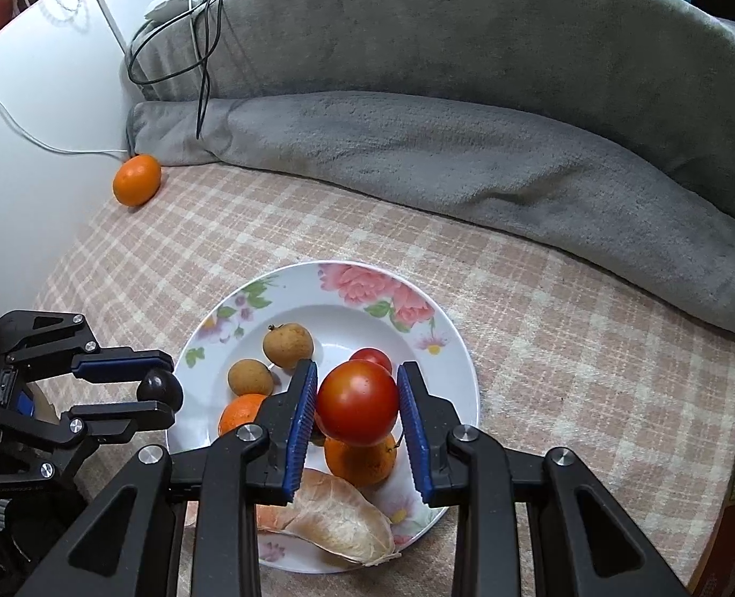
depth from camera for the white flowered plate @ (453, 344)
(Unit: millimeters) 162 mm
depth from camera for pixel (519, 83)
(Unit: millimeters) 174 mm
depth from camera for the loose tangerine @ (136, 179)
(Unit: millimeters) 326 mm
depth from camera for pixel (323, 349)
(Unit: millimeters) 201 mm
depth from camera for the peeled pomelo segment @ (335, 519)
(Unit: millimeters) 115 mm
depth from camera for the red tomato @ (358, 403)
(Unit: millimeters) 107 mm
